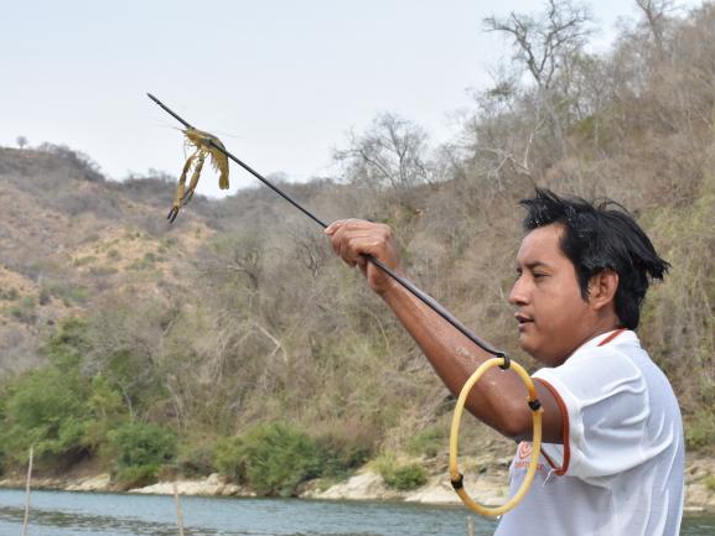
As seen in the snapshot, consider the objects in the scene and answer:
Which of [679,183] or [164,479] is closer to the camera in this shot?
[679,183]

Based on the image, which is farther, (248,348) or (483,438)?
(248,348)

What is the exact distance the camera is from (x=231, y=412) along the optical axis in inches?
1916

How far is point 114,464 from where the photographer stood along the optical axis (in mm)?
48413

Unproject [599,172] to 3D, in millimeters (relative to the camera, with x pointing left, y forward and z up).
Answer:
(-8567, 41125, 3383)

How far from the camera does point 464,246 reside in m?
47.1

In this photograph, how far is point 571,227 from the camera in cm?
243

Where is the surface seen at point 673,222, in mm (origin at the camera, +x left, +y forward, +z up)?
(-9748, 35776, 1414)

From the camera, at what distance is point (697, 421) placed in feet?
103

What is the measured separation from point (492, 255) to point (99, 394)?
761 inches

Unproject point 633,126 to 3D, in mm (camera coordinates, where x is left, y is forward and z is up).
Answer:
(-10957, 45991, 5601)

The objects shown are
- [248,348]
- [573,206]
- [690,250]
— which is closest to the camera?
[573,206]

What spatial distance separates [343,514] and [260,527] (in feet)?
10.1

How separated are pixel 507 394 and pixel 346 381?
141 feet

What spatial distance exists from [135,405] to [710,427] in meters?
29.5

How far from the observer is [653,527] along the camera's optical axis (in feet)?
7.18

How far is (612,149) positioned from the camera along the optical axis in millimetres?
45650

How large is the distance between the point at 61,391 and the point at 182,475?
10.6m

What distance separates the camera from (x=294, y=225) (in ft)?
176

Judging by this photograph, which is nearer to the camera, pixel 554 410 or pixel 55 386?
pixel 554 410

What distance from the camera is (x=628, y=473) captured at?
2.19 meters

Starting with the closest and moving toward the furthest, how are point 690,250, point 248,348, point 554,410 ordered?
point 554,410
point 690,250
point 248,348

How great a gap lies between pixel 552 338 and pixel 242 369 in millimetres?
47290
